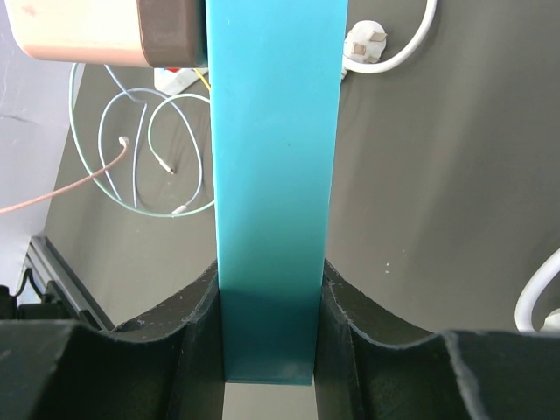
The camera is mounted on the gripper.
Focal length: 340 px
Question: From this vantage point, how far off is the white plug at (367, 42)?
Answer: Around 10.2 inches.

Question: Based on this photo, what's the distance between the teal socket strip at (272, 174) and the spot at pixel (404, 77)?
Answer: They're about 8.4 inches apart.

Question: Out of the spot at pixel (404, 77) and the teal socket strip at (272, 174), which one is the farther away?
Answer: Farther: the spot at pixel (404, 77)

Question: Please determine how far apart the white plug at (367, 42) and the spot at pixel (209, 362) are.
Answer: Around 10.0 inches, point to point.

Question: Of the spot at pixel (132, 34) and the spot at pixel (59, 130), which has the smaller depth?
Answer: Looks like the spot at pixel (132, 34).

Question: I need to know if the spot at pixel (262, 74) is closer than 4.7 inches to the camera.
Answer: Yep

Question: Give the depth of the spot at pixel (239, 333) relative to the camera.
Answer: 4.1 inches or so.

